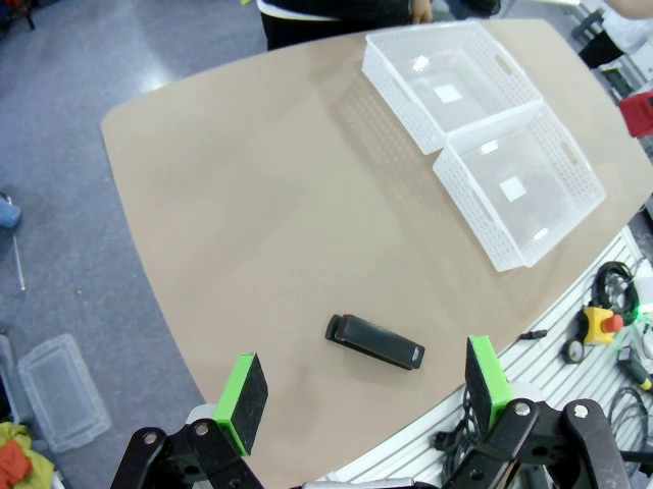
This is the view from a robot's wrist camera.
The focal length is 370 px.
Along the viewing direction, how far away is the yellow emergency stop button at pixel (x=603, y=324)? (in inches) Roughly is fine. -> The camera is 25in from the yellow emergency stop button at pixel (x=603, y=324).
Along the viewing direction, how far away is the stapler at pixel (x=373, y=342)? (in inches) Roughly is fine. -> The camera is 16in from the stapler at pixel (x=373, y=342).
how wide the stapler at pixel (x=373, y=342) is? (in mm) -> Close to 36mm.
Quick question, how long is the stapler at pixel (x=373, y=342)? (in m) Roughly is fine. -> 0.12m, roughly.
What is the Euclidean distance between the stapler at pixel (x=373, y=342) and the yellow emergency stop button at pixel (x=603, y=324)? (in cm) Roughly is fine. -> Close to 58cm.
